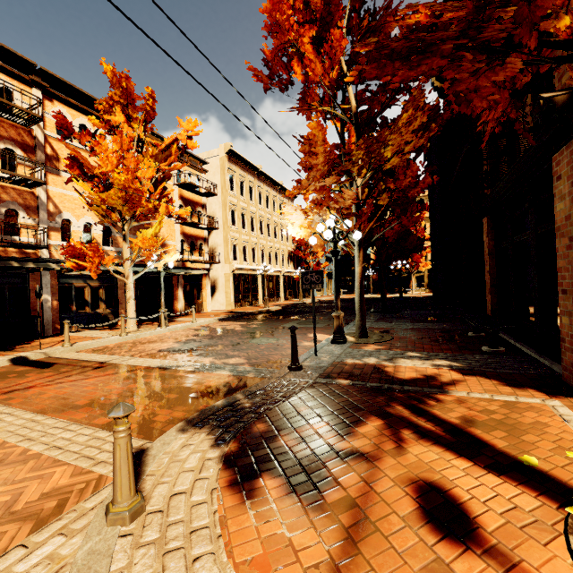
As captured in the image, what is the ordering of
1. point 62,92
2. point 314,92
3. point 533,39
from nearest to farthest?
1. point 533,39
2. point 314,92
3. point 62,92

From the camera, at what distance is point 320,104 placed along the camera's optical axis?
28.9 feet

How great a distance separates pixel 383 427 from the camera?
3287 millimetres

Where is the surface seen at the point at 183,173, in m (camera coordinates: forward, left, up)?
(19.47, 7.03, 7.70)

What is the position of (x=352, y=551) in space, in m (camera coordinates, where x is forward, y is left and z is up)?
(1.90, -0.44, -1.76)

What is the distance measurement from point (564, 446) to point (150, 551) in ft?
12.3

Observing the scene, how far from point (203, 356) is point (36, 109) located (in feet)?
45.8

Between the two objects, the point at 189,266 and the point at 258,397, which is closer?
the point at 258,397

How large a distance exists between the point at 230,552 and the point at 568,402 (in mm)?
4467

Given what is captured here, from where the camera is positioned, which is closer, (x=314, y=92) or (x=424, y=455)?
(x=424, y=455)

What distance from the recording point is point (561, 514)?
6.60 feet

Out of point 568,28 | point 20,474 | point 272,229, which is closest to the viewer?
point 568,28

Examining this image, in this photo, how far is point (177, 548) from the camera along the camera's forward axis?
1963 millimetres

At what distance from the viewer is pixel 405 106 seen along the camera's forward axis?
5535mm

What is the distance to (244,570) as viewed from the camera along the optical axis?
5.97 feet

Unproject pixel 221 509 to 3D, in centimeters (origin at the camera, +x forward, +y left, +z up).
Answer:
(232, 53, -181)

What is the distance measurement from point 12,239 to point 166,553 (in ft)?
48.6

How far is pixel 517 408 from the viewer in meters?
3.64

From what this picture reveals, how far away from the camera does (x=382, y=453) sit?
9.21 feet

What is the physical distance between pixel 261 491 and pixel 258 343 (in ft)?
22.3

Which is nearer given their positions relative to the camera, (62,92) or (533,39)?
(533,39)

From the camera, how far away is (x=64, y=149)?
540 inches

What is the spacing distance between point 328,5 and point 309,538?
10105 millimetres
